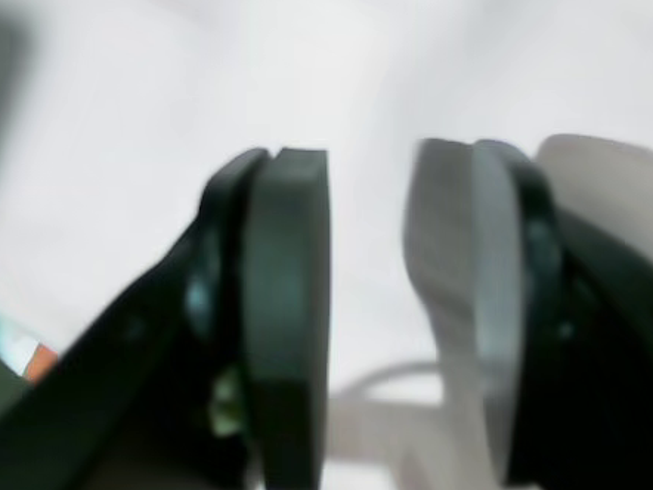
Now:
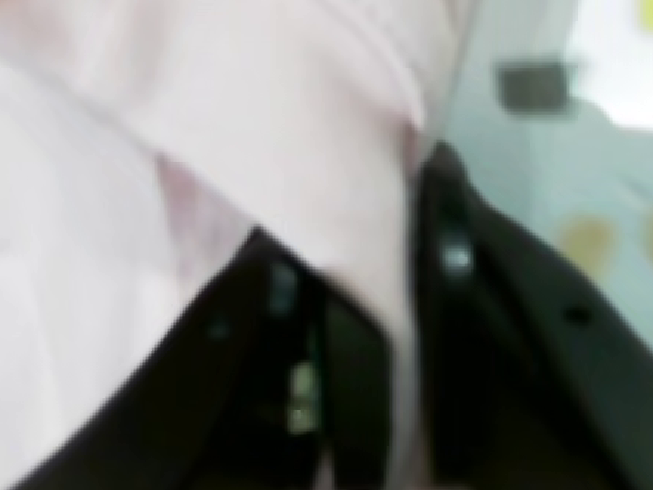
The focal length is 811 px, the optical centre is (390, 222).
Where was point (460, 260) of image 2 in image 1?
on the gripper
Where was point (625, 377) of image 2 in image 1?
on the gripper
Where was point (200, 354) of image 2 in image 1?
on the gripper
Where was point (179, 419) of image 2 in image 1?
on the gripper
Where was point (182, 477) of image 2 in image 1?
on the gripper
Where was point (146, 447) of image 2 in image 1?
on the gripper
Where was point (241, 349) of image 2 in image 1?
on the gripper
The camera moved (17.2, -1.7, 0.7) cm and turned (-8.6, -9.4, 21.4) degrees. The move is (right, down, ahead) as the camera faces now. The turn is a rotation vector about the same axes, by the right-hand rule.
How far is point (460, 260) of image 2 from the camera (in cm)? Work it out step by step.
Same point in image 1: it moves with the camera, so can't triangulate
Depth: about 8.9 cm
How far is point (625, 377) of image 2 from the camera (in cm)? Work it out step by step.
Same point in image 1: it moves with the camera, so can't triangulate
Depth: about 7.3 cm
